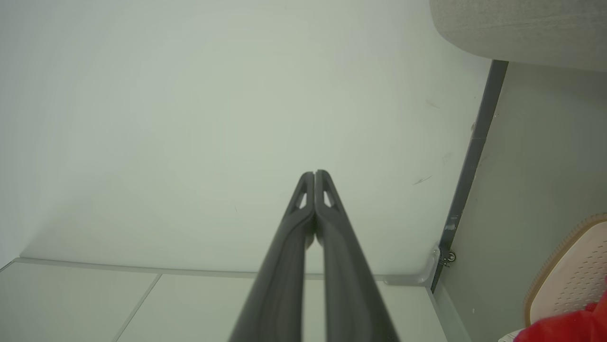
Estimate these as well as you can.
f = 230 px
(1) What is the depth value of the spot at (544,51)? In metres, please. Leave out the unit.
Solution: 0.243
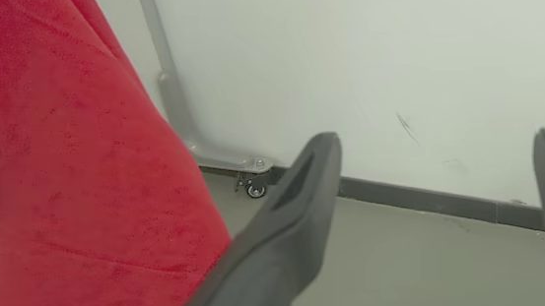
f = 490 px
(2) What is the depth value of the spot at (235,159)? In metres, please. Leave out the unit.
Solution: 1.038
